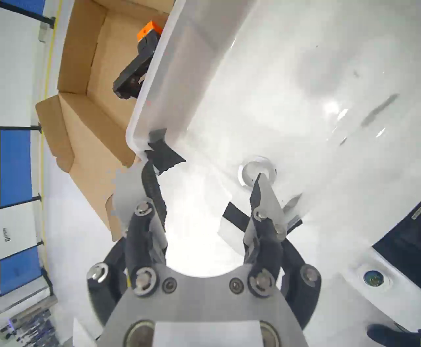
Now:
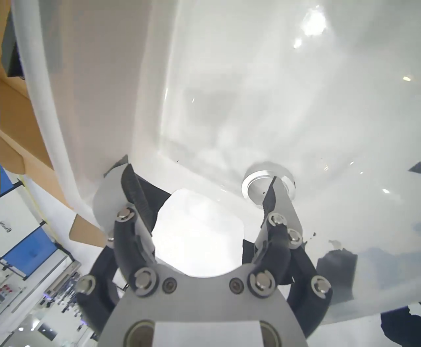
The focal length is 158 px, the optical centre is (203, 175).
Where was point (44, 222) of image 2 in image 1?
[42, 242]
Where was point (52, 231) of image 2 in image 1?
[44, 254]
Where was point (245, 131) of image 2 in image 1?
[243, 131]
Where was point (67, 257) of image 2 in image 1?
[46, 288]
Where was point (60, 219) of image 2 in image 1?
[57, 243]
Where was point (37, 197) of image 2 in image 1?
[47, 215]
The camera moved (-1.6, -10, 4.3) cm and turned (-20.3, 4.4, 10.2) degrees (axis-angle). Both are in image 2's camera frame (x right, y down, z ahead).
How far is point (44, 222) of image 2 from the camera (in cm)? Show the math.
Same point in image 1: (42, 242)
Lens distortion: too large to triangulate
Depth by eye ≈ 332.8 cm
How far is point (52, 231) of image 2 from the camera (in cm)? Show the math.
Same point in image 1: (44, 254)
Lens distortion: too large to triangulate
Depth by eye ≈ 347.9 cm
